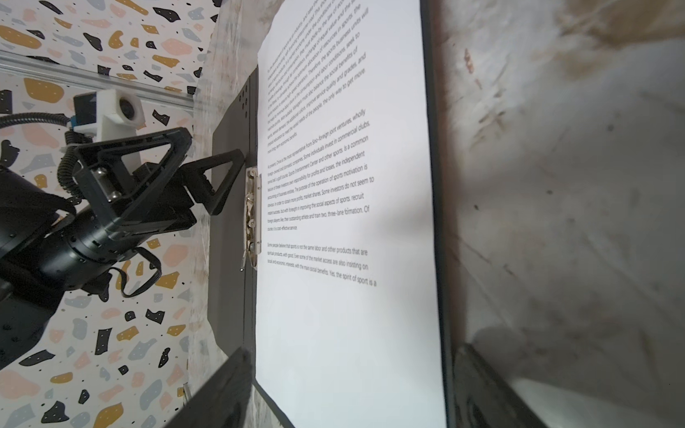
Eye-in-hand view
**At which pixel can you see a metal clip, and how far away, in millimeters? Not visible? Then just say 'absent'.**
(252, 210), 291 millimetres

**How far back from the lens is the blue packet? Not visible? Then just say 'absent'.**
absent

